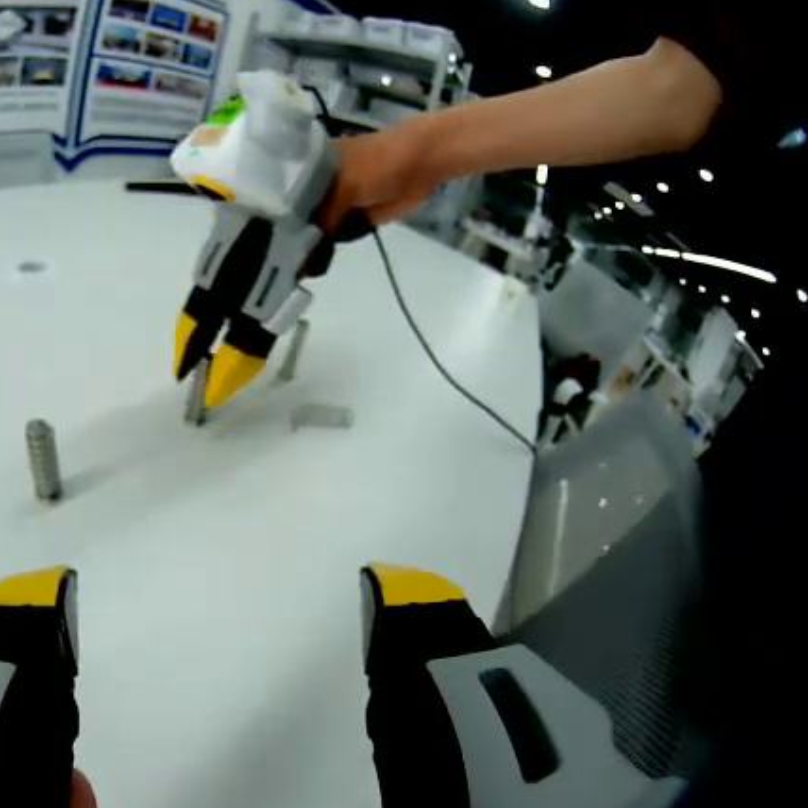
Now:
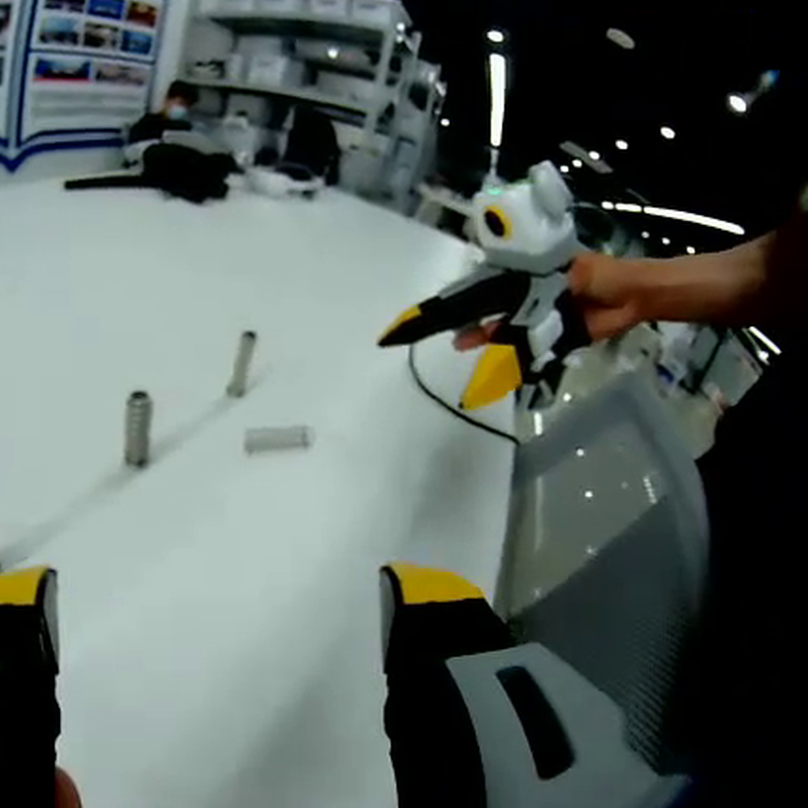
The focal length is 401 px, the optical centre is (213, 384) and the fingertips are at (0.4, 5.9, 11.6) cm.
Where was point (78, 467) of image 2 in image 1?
[136, 424]
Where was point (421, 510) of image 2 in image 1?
[450, 494]
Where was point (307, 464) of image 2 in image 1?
[348, 444]
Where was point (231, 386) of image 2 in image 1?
[282, 369]
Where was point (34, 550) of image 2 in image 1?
[93, 485]
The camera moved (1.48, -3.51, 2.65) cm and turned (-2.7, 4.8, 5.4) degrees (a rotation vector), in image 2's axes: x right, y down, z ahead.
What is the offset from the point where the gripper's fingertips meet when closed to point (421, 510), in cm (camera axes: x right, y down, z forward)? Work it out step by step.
In image 1: (450, 494)
Lens distortion: significant, but it mostly cancels in the depth
With the camera's turn undone = (450, 494) rotated by (2.7, -4.8, -5.4) degrees = (412, 450)
Parallax in y = 450 − 510 = -60 px
Pixels from centre = 450 − 384 = 66 px
Depth = (focal length × move down − pixels from centre × move ahead) ÷ parallax = (401 × (-3.51) − 66 × 2.65) ÷ (-60) = (-1407.51 − 174.9) ÷ (-60) = -1582.41 ÷ (-60) = 26.4 cm
Right of the camera ≈ 15.9 cm
Down from the camera ≈ 9.5 cm
Offset = (right, down, depth) − fingertips = (15.9, 9.5, 26.4) − (0.4, 5.9, 11.6) = (15.5, 3.6, 14.8) cm
Would the fingertips close on that exact spot? no
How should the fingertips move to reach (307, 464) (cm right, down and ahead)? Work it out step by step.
In image 1: (348, 444)
Lens distortion: small
With the camera's turn undone = (348, 444) rotated by (2.7, -4.8, -5.4) degrees = (315, 413)
Parallax in y = 413 − 464 = -51 px
Pixels from centre = 413 − 384 = 29 px
Depth = (focal length × move down − pixels from centre × move ahead) ÷ parallax = (401 × (-3.51) − 29 × 2.65) ÷ (-51) = (-1407.51 − 76.85) ÷ (-51) = -1484.36 ÷ (-51) = 29.1 cm
Right of the camera ≈ 7.1 cm
Down from the camera ≈ 6.0 cm
Offset = (right, down, depth) − fingertips = (7.1, 6.0, 29.1) − (0.4, 5.9, 11.6) = (6.7, 0.1, 17.5) cm
Would the fingertips close on that exact spot? no
